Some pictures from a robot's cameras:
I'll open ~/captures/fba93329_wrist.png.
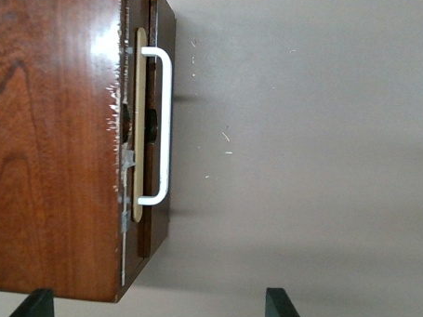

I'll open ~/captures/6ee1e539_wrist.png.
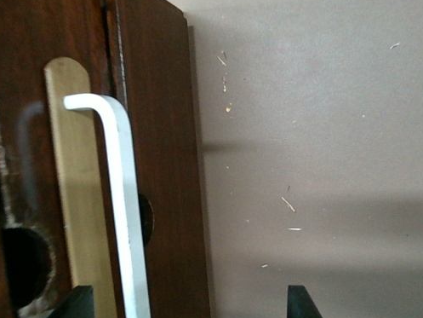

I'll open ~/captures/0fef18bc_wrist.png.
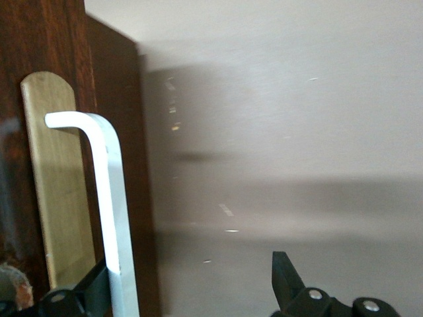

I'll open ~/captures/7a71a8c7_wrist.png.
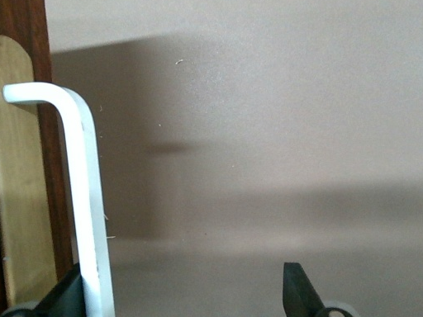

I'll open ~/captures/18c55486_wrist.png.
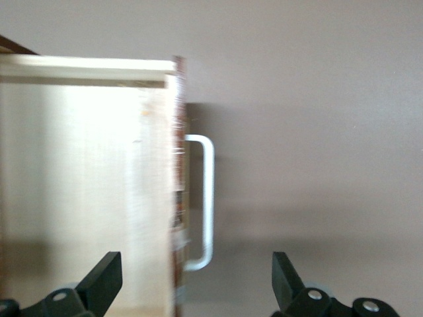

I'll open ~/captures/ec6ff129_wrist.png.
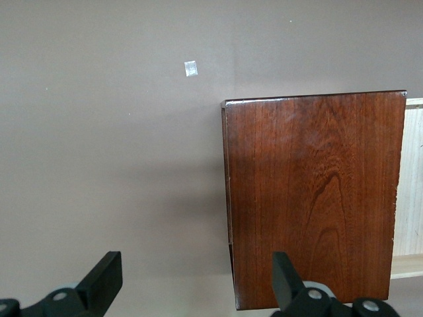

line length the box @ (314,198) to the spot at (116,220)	18in
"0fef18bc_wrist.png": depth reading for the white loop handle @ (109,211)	5in
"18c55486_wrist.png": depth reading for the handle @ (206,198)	18in
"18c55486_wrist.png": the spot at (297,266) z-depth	18in
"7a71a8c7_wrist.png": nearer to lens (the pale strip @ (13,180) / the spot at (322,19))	the pale strip @ (13,180)
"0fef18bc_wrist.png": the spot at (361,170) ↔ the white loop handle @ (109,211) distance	8in
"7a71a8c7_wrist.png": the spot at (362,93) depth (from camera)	10in
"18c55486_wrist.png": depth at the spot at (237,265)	18in
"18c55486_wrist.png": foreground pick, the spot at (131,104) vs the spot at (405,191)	the spot at (131,104)
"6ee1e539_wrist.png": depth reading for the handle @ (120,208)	7in
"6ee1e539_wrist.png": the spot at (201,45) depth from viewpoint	12in
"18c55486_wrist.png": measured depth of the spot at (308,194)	18in
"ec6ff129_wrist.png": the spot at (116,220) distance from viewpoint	24in
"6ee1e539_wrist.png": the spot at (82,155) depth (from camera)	7in
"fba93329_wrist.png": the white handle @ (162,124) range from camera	15in
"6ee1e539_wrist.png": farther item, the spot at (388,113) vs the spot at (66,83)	the spot at (388,113)
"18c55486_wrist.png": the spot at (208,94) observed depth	17in
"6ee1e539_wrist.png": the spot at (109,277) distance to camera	8in
